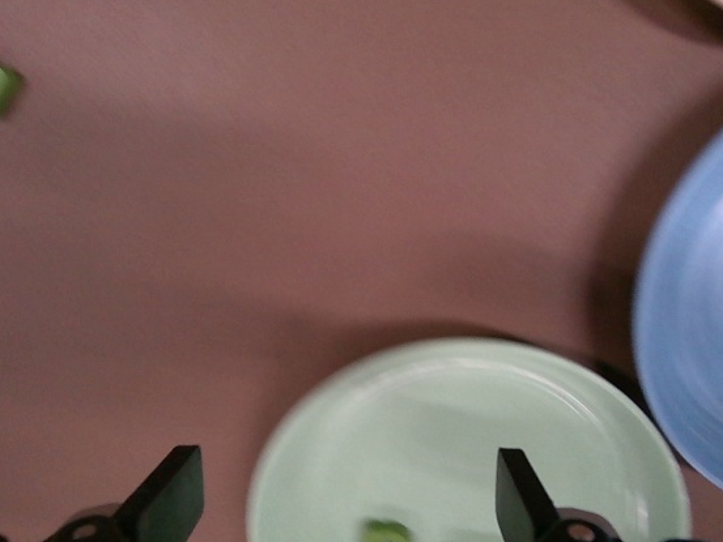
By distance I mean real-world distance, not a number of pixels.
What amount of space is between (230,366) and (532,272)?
0.15m

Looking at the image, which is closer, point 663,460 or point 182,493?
point 182,493

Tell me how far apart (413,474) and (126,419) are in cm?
14.8

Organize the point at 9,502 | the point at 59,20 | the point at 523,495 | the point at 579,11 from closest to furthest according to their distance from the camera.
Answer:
the point at 523,495 → the point at 579,11 → the point at 59,20 → the point at 9,502

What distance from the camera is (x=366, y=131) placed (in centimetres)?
21.9

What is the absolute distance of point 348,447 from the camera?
0.800 ft

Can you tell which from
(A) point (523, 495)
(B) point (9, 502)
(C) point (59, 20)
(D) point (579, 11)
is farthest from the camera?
(B) point (9, 502)

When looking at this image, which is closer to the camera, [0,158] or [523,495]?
[523,495]

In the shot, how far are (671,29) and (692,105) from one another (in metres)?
0.03

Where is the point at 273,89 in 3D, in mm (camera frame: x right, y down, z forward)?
(-37, -77, 219)

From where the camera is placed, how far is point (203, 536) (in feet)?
0.89

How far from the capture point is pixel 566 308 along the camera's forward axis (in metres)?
0.23

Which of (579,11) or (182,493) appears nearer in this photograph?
(182,493)

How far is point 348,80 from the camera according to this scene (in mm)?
215

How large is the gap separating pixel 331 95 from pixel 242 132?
4.2 cm

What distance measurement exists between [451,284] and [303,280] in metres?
0.07

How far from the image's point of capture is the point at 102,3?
0.22 meters

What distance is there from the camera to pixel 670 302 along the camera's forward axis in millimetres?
209

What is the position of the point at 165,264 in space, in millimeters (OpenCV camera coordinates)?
(-91, -3, 240)

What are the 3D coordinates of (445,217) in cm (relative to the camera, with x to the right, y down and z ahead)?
(3.7, -2.4, 22.3)

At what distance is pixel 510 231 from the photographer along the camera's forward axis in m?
0.22

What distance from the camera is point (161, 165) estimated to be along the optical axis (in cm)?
23.0

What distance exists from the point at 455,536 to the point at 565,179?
0.18 m
